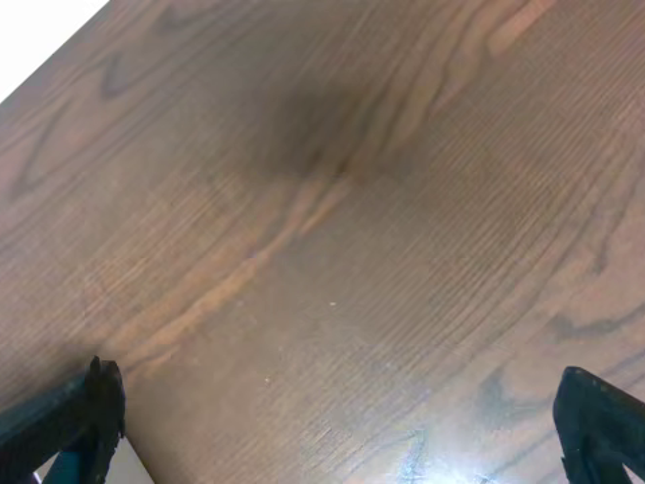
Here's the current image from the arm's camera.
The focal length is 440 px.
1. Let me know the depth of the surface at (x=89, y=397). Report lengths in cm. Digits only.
8.5
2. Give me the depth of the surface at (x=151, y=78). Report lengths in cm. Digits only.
44.4
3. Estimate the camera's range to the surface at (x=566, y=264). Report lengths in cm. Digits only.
31.9
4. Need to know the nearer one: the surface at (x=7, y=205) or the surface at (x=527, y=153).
surface at (x=527, y=153)
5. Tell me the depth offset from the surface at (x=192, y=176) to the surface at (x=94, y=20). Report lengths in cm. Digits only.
6.5
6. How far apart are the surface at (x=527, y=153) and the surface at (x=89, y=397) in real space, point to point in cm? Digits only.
34.5
